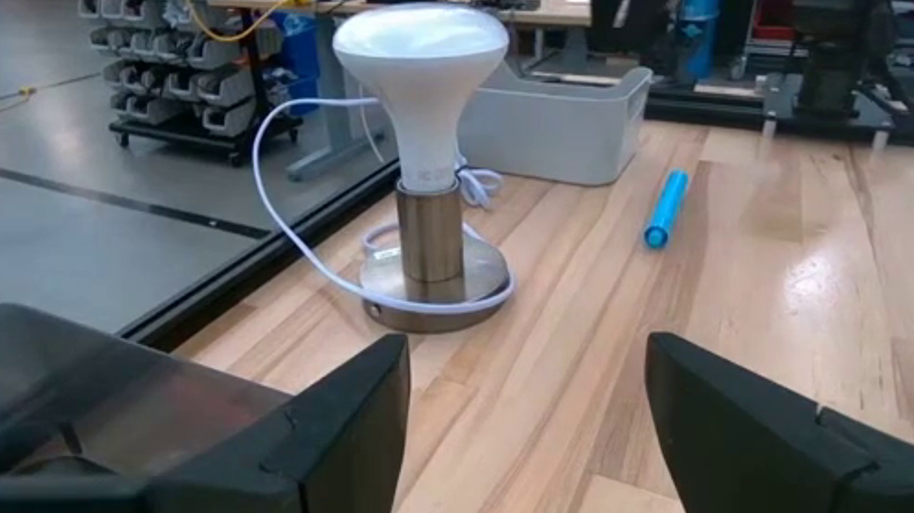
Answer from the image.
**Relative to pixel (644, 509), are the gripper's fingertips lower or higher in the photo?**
higher

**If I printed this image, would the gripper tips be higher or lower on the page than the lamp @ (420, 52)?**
lower

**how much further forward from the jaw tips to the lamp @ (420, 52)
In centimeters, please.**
21.3

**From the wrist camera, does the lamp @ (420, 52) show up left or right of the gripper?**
left

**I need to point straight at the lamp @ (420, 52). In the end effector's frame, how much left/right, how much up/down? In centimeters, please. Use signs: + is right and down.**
-4.0, -5.2

